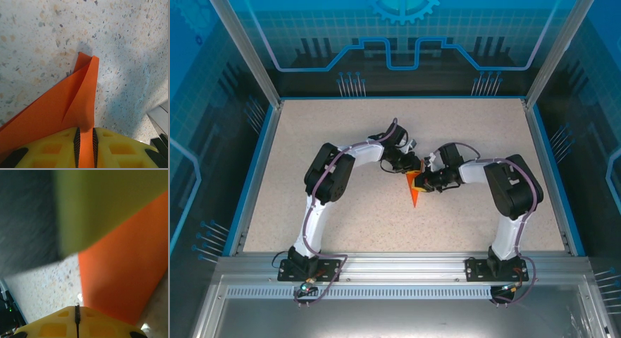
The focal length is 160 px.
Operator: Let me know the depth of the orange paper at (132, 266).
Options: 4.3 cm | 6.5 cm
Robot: 6.5 cm
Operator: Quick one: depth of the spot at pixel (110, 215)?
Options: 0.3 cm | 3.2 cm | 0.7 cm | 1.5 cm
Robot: 3.2 cm
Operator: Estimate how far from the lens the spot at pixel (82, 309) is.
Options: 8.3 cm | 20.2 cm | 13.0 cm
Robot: 8.3 cm
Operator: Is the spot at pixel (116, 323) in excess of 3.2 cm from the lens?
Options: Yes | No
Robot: Yes
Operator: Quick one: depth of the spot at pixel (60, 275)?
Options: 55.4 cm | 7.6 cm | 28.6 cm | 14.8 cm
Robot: 14.8 cm
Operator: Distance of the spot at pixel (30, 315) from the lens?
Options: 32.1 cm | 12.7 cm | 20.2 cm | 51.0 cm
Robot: 32.1 cm
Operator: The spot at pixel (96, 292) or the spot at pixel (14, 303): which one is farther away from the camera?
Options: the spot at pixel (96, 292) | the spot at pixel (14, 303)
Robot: the spot at pixel (14, 303)
